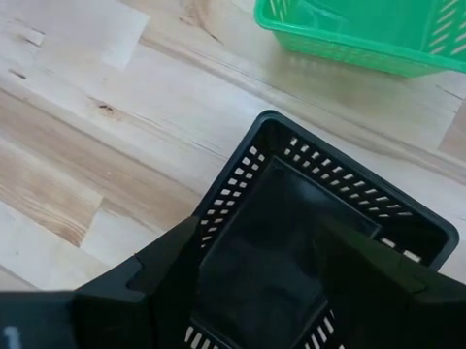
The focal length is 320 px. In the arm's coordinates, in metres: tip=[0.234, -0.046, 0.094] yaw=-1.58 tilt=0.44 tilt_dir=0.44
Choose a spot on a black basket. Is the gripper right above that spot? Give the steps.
Black basket: pixel (288, 183)
Spot straight below the gripper: (276, 210)
Offset right in the image ≈ 0.008 m
Offset up in the image ≈ 0.018 m
Image right, in the arm's axes = (cos(yaw), sin(yaw)) = (cos(-1.58), sin(-1.58)) = (-0.009, -1.000)
Image up, in the arm's axes = (-sin(yaw), cos(yaw)) = (1.000, -0.009)
Move = offset right × image right + offset up × image up = 0.008 × (-0.009, -1.000) + 0.018 × (1.000, -0.009) = (0.018, -0.008) m
New position = tip + move = (0.234, -0.046) + (0.018, -0.008) = (0.252, -0.054) m
Distance to move = √(0.018² + (-0.008)²) = 0.01970 m
Lined up (within 0.02 m)? 0.01970 < 0.02, so yes
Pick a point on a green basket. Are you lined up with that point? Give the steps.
Green basket: pixel (410, 38)
Spot straight below the gripper: (276, 210)
Offset right in the image ≈ 0.085 m
Offset up in the image ≈ 0.111 m
Image right, in the arm's axes = (cos(yaw), sin(yaw)) = (cos(-1.58), sin(-1.58)) = (-0.009, -1.000)
Image up, in the arm's axes = (-sin(yaw), cos(yaw)) = (1.000, -0.009)
Move = offset right × image right + offset up × image up = 0.085 × (-0.009, -1.000) + 0.111 × (1.000, -0.009) = (0.110, -0.086) m
New position = tip + move = (0.234, -0.046) + (0.110, -0.086) = (0.344, -0.132) m
Distance to move = √(0.110² + (-0.086)²) = 0.140 m
Lined up (within 0.02 m)? 0.140 ≥ 0.02, so no
